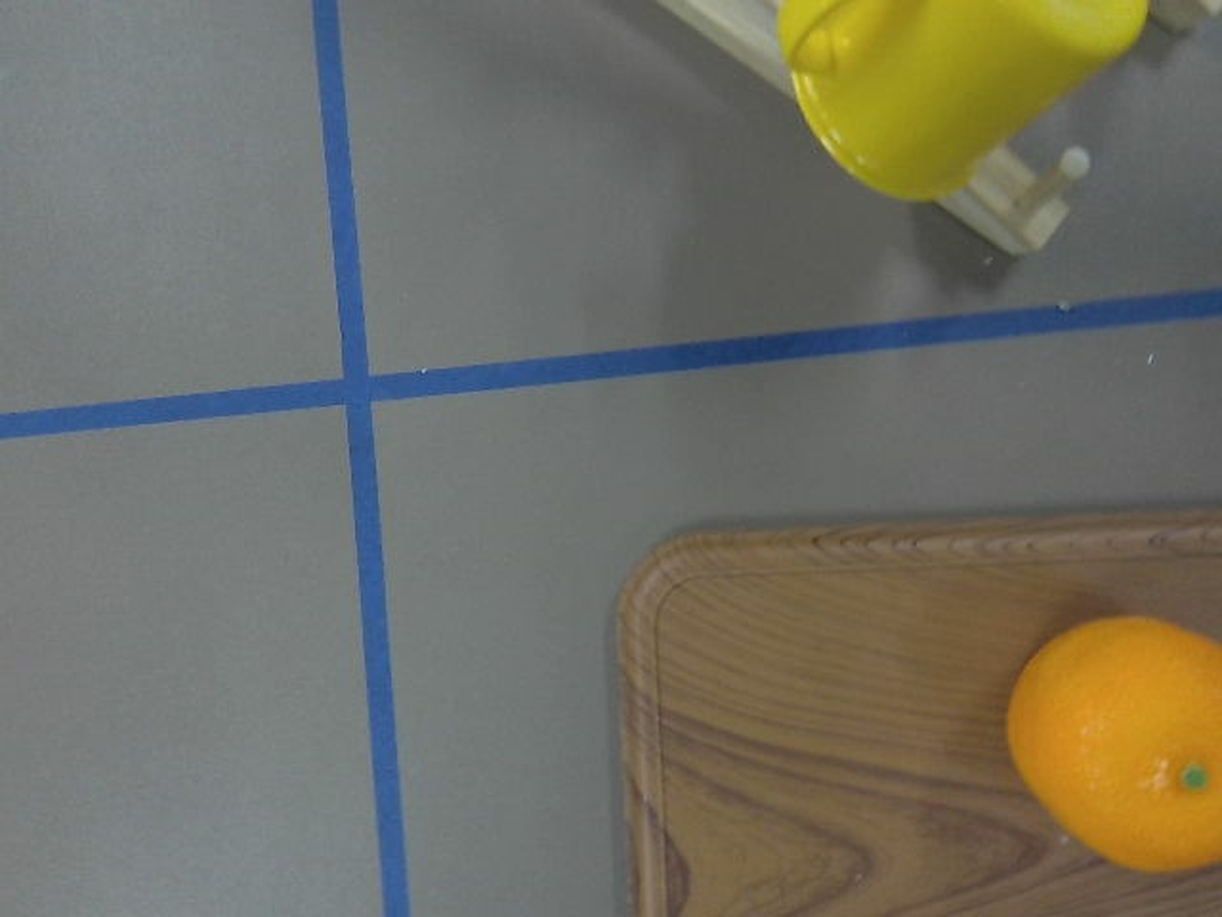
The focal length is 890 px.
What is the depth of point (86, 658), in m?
0.35
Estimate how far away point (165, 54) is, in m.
0.35
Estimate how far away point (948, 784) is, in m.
0.31
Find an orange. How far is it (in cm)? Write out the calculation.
Pixel: (1114, 726)
Edge pixels: (1115, 618), (1115, 862)
Size in pixels = 862 - 618 = 244 px
Actual size: about 7.3 cm
Distance from the camera = focal length * actual size / size in pixels = 890 * 7.3 / 244 = 26.6 cm
